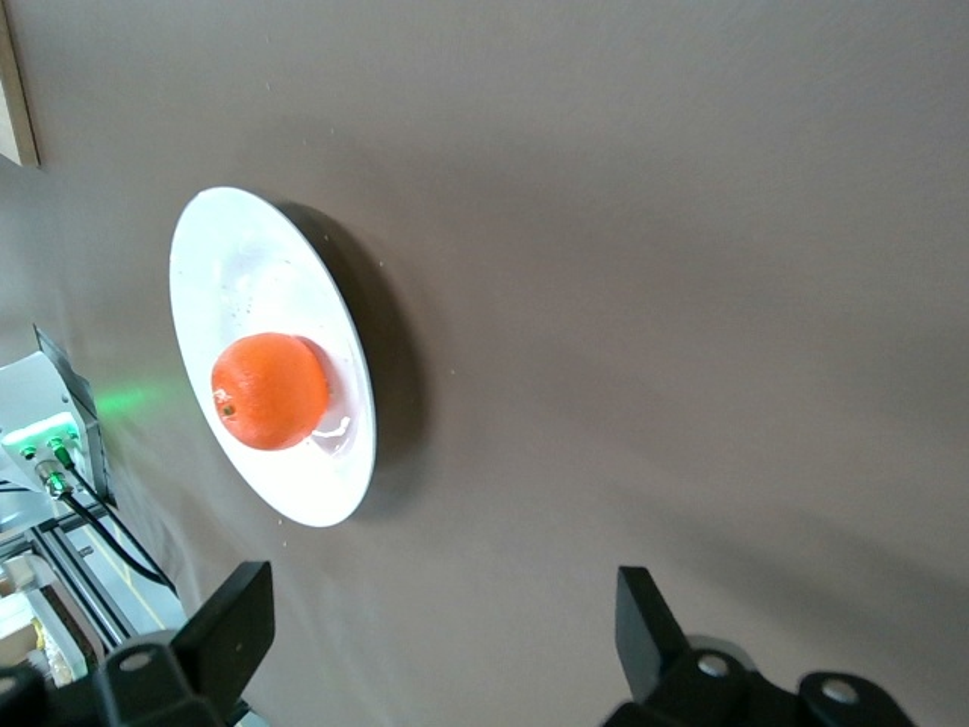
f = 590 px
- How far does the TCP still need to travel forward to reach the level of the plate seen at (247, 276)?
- 0.234 m.
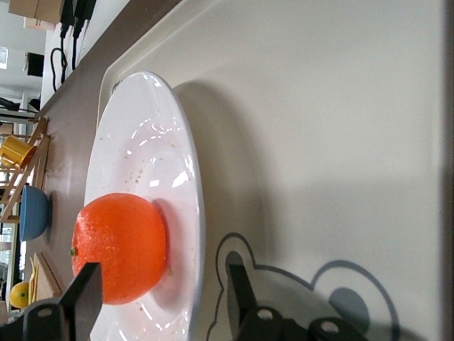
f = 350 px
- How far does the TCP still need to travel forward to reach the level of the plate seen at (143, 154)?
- 0.115 m.
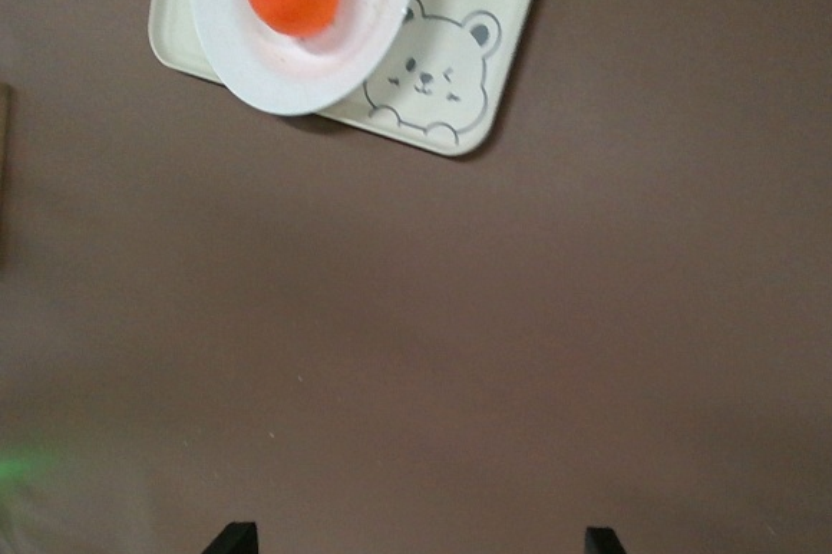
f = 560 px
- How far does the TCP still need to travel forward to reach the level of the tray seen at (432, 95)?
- 0.316 m.
